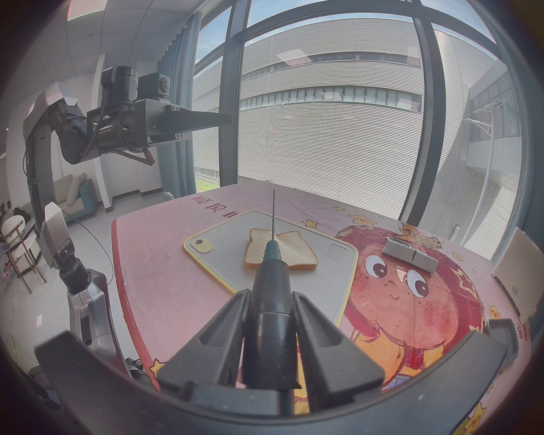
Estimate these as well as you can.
Query: What's the distance from my viewpoint to the knife at (272, 283), in m? Digits only.
Result: 0.075
Query: How far from the camera would you say the point at (224, 323) is, in m? Digits only.
Result: 0.054
Query: Say whether the point at (179, 153) is located less than 0.88 m from the camera that shot this. True or false?
Result: False.
